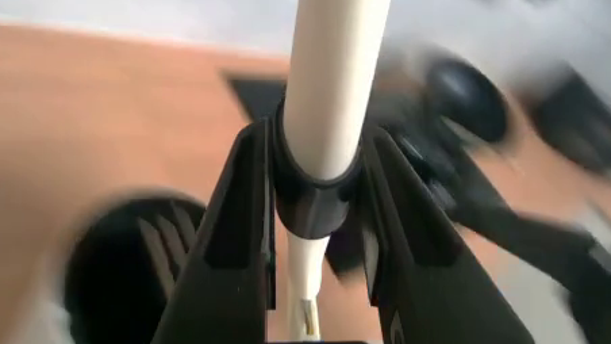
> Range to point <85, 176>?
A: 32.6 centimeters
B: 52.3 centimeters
B
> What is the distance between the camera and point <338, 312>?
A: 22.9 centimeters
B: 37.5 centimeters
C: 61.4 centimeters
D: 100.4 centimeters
C
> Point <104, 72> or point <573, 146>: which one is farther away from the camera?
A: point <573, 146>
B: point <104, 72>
A
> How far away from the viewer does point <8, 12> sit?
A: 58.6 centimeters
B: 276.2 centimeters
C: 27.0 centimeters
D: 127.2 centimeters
A
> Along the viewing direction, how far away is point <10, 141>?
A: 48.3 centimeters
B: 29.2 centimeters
A
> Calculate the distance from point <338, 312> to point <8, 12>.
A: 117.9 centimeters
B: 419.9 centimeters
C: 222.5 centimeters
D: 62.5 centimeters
D
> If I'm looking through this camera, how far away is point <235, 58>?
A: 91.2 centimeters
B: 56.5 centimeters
A
